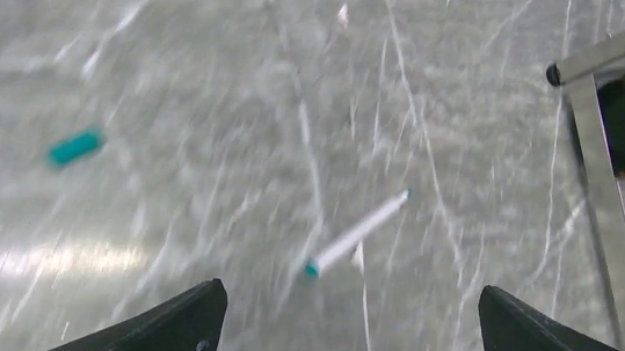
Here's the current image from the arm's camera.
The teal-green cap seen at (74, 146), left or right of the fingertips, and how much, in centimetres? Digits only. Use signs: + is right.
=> -17.8
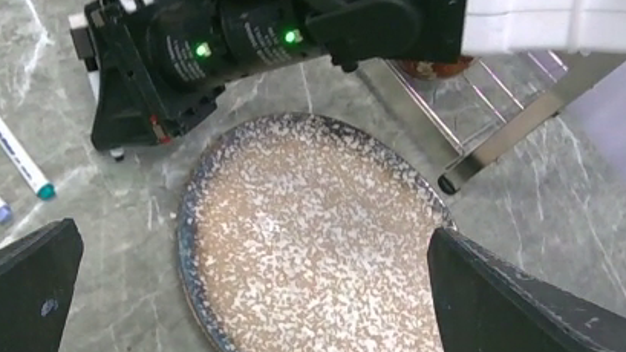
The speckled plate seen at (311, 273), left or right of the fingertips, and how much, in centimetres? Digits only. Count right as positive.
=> 3.0
